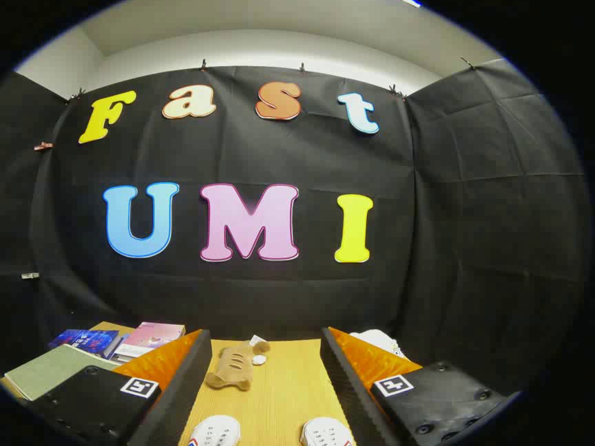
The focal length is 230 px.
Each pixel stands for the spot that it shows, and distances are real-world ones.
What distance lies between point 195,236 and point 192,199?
155mm

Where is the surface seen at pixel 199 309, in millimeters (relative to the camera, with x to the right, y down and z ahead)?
(-363, 370, 731)

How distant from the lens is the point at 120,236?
2.186 ft

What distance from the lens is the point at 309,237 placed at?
32.87 inches

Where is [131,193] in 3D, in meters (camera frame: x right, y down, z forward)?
(-0.615, -0.146, 0.682)

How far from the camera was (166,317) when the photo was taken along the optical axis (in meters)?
0.70

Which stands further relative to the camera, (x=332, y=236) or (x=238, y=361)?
(x=332, y=236)

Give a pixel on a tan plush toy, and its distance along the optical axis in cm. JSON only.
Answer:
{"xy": [234, 366], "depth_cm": 43.8}

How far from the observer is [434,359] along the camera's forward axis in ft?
2.30

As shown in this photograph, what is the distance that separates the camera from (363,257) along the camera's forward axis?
889mm

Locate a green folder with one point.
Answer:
[54,369]

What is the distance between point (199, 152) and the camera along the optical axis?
2.463 feet

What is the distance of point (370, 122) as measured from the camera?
939 millimetres

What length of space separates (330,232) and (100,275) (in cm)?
97.2

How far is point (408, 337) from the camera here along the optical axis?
0.88 m

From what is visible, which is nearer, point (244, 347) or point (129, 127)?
point (244, 347)

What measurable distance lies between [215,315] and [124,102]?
117.5 centimetres

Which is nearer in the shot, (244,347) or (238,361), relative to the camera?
(238,361)

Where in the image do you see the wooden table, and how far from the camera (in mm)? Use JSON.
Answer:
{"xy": [275, 404], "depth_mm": 350}

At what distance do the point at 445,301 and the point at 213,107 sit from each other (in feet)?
4.38
